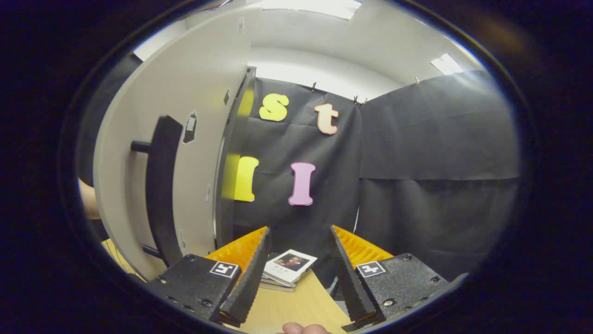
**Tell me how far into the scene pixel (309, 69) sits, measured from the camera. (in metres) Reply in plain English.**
In camera coordinates, pixel (309, 69) has a depth of 1.102 m.

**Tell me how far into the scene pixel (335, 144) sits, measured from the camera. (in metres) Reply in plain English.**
In camera coordinates, pixel (335, 144) has a depth of 0.969 m.

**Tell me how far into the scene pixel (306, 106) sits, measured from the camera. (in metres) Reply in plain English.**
In camera coordinates, pixel (306, 106) has a depth of 1.039 m.

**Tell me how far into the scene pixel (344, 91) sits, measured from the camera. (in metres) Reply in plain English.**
In camera coordinates, pixel (344, 91) has a depth of 1.144 m.

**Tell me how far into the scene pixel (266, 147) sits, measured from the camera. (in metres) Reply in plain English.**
In camera coordinates, pixel (266, 147) has a depth of 0.883 m.

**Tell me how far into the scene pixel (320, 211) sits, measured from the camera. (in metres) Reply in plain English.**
In camera coordinates, pixel (320, 211) has a depth of 0.869 m.

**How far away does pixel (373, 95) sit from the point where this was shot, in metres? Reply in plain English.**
From where the picture was taken, pixel (373, 95) is about 1.145 m away.

